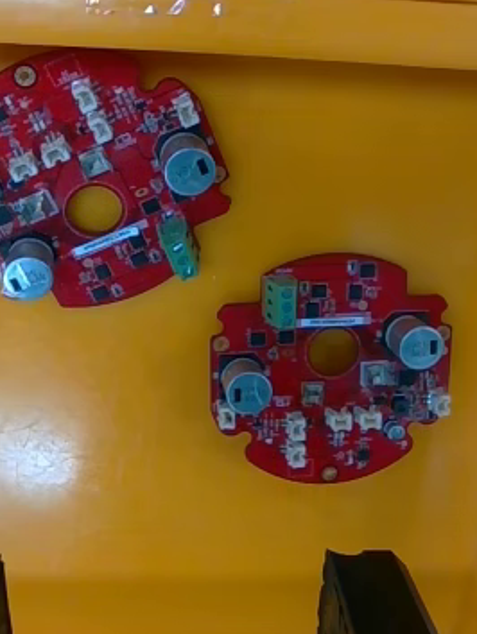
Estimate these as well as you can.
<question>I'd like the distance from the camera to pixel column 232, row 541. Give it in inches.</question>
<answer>12.3 in</answer>
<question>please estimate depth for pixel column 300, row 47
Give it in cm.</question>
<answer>16.3 cm</answer>
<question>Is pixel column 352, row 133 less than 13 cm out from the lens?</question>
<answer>no</answer>
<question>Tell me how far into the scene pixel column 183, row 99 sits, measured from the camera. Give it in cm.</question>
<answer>21.4 cm</answer>
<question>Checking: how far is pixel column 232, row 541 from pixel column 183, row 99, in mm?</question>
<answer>192 mm</answer>
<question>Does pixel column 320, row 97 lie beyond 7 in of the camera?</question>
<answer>yes</answer>
